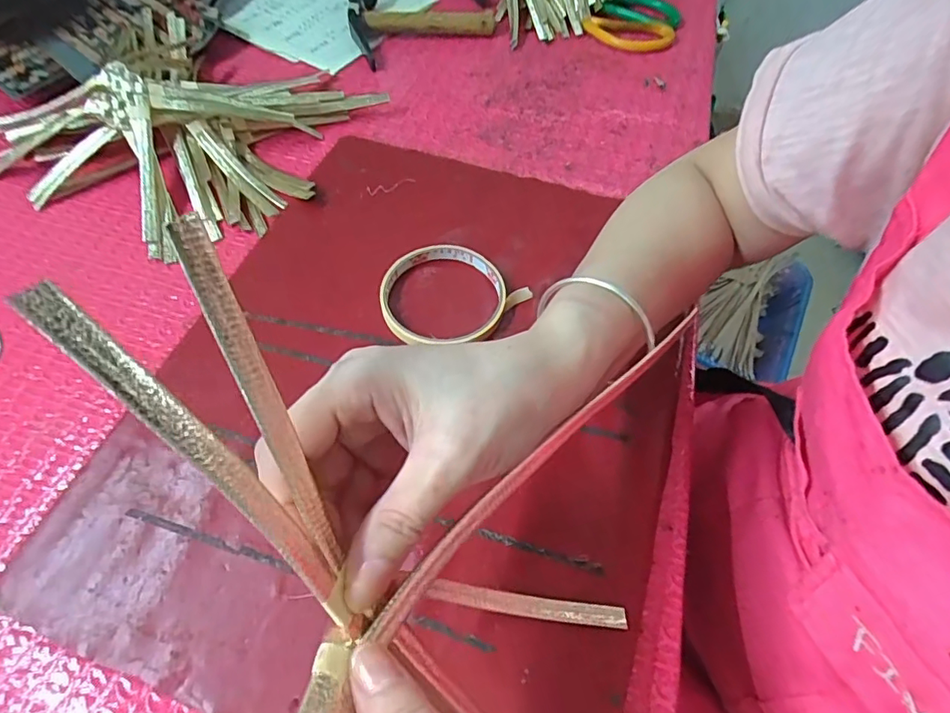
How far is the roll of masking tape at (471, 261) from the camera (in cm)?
36.2
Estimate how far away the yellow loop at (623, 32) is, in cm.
56.9
